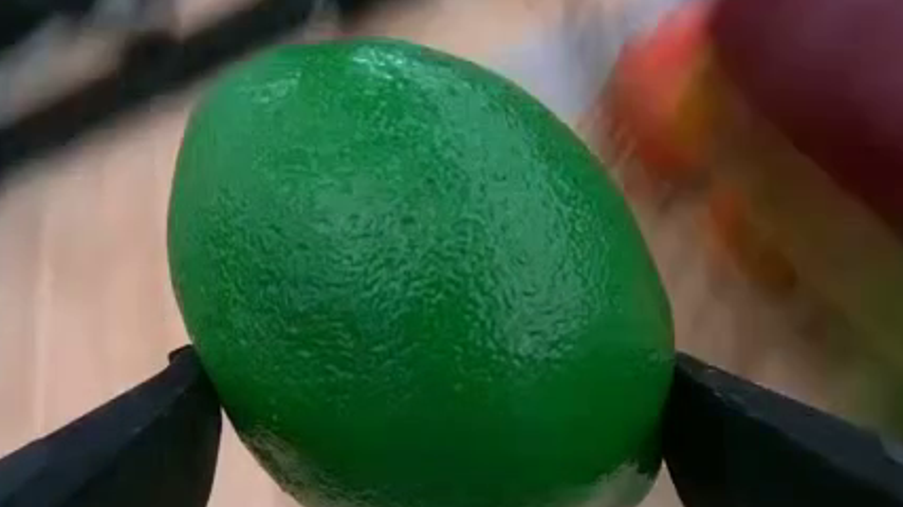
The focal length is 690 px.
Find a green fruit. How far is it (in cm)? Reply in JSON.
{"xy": [417, 279], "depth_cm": 8.2}
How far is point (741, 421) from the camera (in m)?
0.08
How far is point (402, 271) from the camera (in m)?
0.08
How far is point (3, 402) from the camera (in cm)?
40.6
